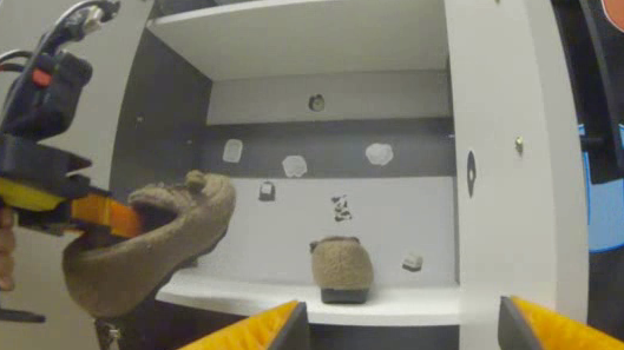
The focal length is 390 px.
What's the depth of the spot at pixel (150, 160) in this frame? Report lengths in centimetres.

60.1 cm

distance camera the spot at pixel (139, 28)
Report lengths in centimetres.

52.4 cm

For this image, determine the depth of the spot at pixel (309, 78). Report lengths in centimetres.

73.5 cm

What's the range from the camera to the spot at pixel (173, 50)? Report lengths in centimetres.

64.4 cm

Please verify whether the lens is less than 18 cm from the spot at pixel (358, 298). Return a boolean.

false

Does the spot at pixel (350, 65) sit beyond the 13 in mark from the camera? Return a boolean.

true

